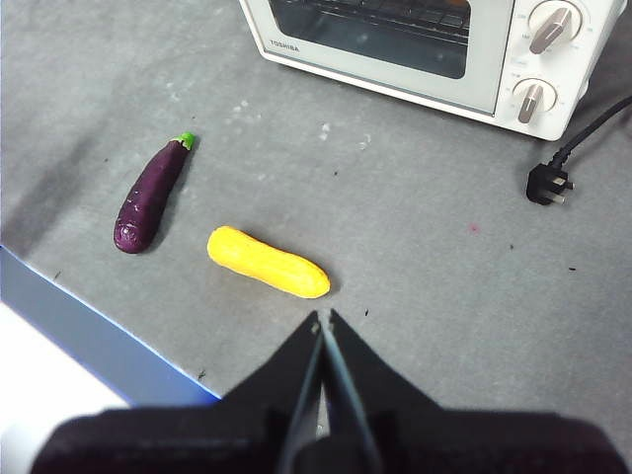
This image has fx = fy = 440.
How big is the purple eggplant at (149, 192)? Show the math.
Actual size: about 14.2 cm
Edge pixels: (125, 252), (171, 140)
Size in the image = sqrt((171 - 125)^2 + (252 - 140)^2) = 121 px
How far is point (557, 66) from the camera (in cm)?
35.6
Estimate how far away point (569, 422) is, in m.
0.06
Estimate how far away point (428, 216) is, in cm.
44.5
